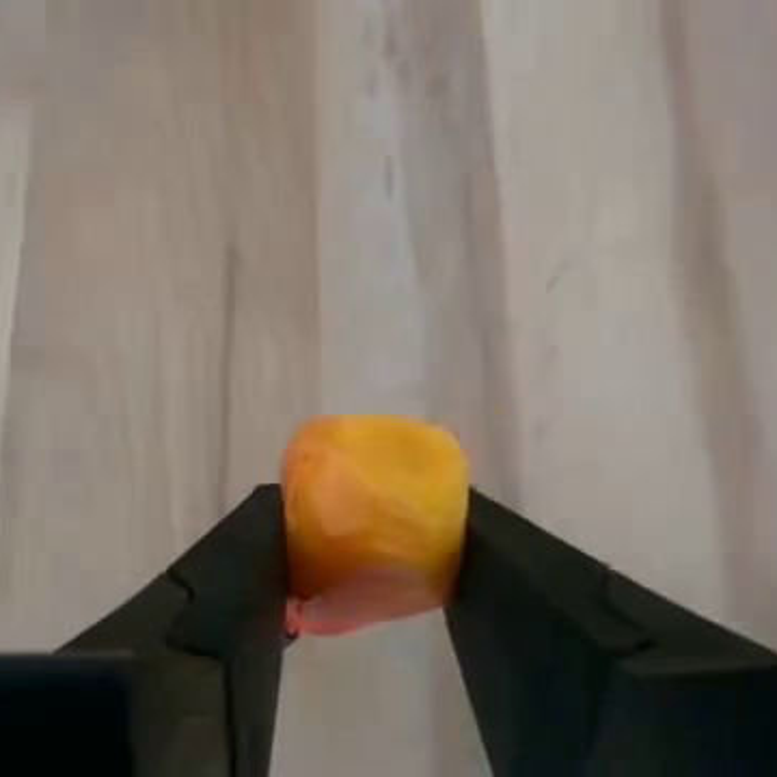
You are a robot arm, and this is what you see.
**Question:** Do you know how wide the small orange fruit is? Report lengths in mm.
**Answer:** 23

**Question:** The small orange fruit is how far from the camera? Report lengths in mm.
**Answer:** 88

